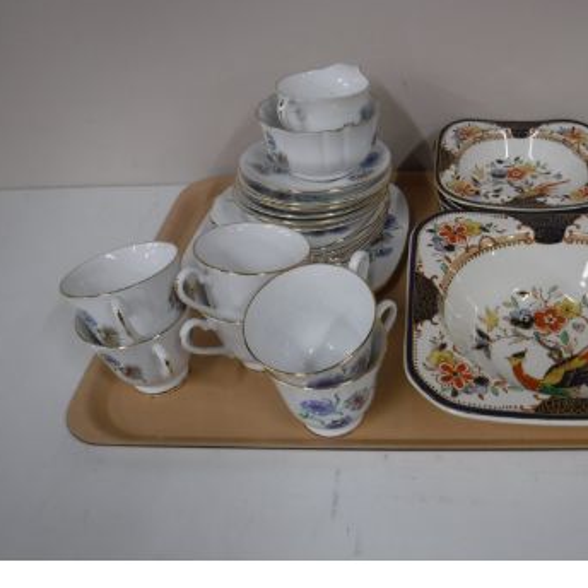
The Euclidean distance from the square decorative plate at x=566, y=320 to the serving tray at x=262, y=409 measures 9.0 inches.
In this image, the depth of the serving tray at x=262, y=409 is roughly 17.9 inches.
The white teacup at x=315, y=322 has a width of 2.8 inches.
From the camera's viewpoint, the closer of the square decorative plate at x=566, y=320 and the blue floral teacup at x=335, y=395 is the blue floral teacup.
